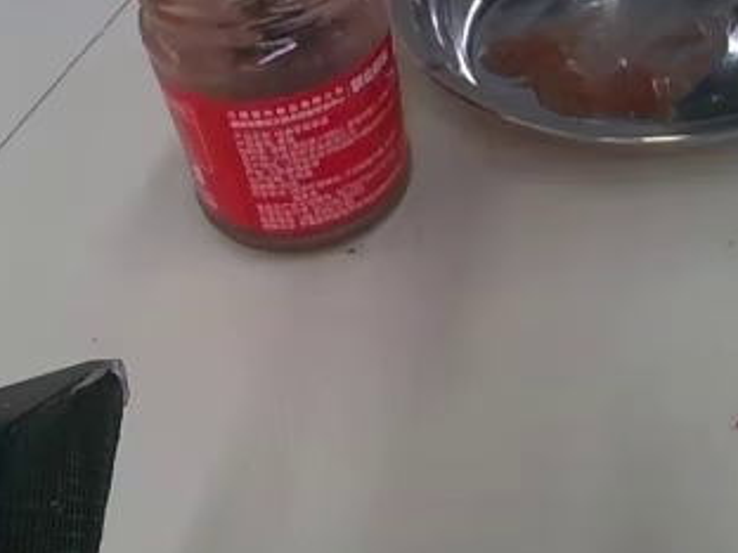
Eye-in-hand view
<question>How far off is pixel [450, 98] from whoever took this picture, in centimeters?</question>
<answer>Estimated at 27.7 cm.</answer>
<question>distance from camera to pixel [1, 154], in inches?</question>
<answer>That's 11.4 in.</answer>
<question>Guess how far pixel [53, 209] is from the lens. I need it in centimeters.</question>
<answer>Looks like 26.9 cm.</answer>
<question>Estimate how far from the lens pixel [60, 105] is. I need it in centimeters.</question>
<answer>The camera is 30.2 cm from pixel [60, 105].</answer>
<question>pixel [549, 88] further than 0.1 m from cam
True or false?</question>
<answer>true</answer>
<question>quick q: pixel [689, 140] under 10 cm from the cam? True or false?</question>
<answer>false</answer>
